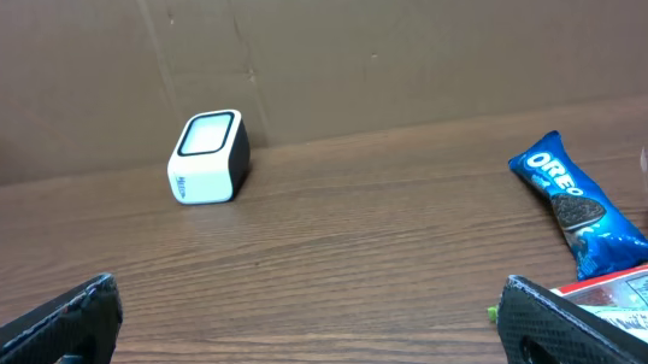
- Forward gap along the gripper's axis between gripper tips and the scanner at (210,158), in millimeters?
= 398
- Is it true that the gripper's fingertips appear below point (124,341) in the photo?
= no
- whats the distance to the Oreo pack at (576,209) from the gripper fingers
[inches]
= 12.6
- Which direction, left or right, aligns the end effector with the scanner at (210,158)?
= left
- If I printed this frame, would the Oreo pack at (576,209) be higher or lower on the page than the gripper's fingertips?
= higher
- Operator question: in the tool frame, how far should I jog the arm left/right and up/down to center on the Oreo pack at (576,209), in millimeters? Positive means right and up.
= (222, -105)
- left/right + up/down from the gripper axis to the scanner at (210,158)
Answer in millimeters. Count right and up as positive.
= (-132, -152)
